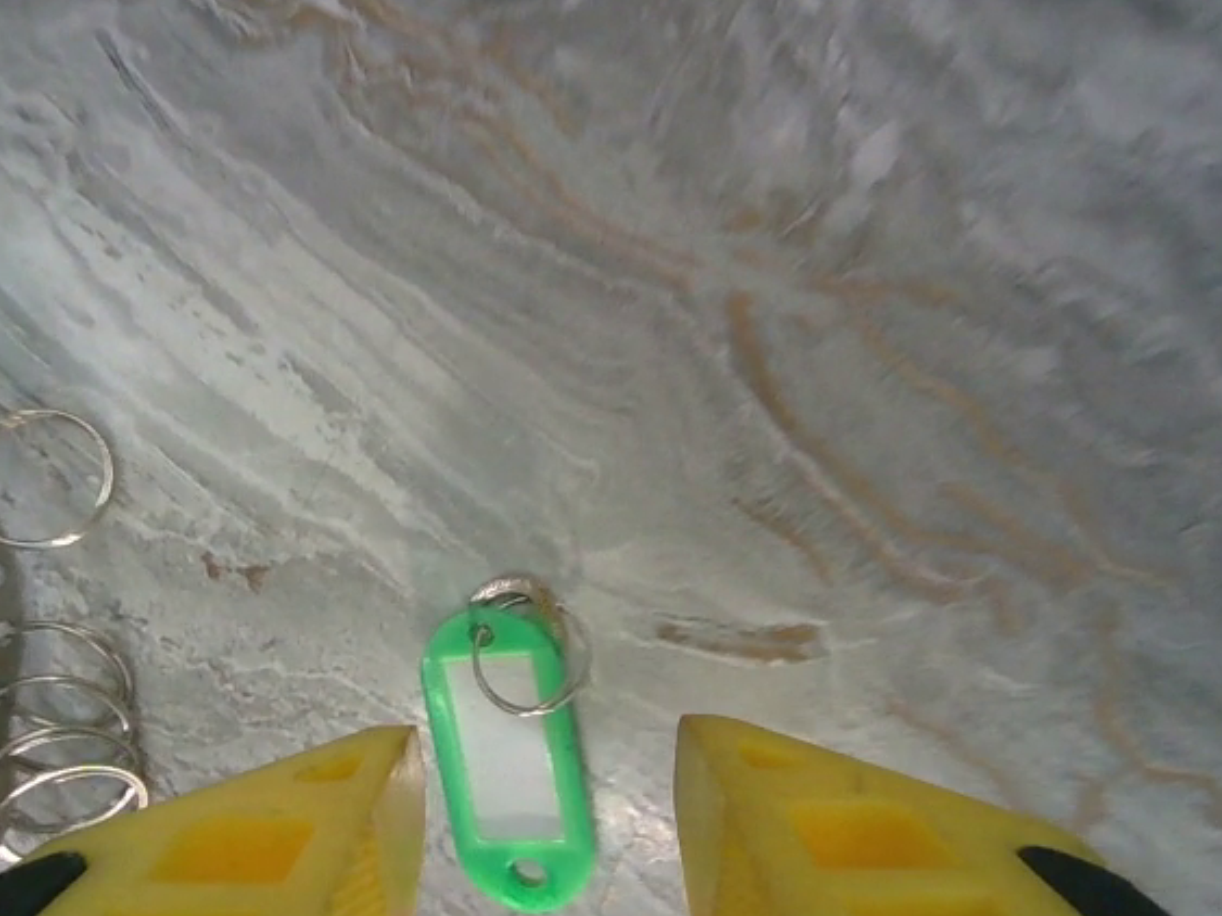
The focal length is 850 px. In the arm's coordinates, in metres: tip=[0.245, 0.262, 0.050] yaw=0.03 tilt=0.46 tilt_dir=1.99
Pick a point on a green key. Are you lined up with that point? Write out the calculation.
Green key: at (506, 754)
Going straight down, the gripper lands at: (593, 670)
Offset right in the image ≈ -0.013 m
Offset up in the image ≈ -0.013 m
Image right, in the arm's axes = (cos(yaw), sin(yaw)) = (cos(0.03), sin(0.03)) = (1.000, 0.030)
Image up, in the arm's axes = (-sin(yaw), cos(yaw)) = (-0.030, 1.000)
Move = offset right × image right + offset up × image up = -0.013 × (1.000, 0.030) + (-0.013) × (-0.030, 1.000) = (-0.013, -0.013) m
New position = tip + move = (0.245, 0.262) + (-0.013, -0.013) = (0.232, 0.249) m
Length of the move = √((-0.013)² + (-0.013)²) = 0.018 m
Lined up (within 0.02 m)? 0.018 < 0.02, so yes
